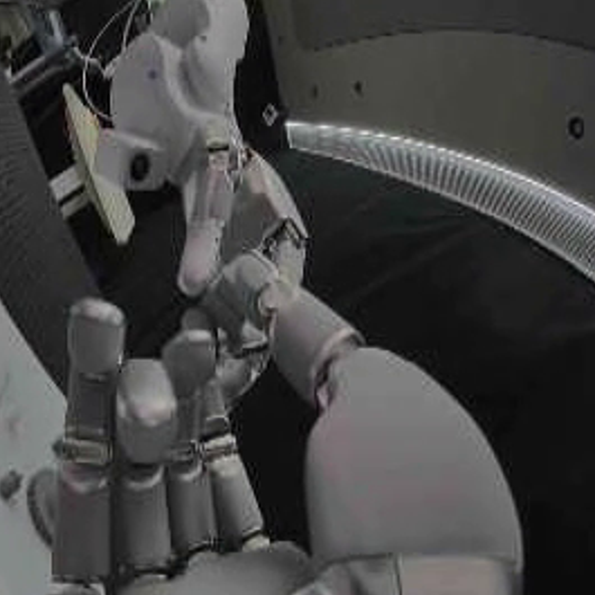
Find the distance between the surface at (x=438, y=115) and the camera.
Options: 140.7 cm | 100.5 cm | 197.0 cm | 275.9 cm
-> 140.7 cm
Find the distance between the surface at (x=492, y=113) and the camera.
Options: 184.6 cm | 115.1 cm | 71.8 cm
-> 115.1 cm
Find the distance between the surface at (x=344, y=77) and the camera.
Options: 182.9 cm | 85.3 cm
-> 182.9 cm
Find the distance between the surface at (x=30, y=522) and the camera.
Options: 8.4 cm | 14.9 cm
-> 14.9 cm
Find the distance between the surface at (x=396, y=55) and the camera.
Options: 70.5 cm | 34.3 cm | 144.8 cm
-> 144.8 cm
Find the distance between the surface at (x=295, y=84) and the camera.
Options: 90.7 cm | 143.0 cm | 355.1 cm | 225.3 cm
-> 225.3 cm
